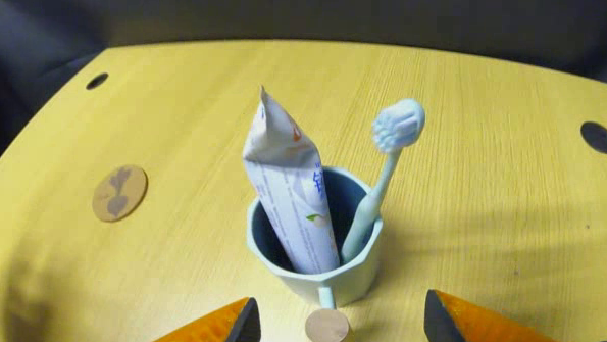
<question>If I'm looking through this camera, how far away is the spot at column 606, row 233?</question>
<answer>19.7 centimeters</answer>
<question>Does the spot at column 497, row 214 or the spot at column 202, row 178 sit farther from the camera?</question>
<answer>the spot at column 202, row 178</answer>
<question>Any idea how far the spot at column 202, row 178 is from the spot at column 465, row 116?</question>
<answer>29.9 centimeters</answer>
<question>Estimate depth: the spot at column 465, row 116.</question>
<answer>32.8 centimeters</answer>
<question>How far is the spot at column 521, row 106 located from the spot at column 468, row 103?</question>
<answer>7.0 centimeters</answer>
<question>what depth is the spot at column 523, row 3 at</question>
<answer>31.3 centimeters</answer>
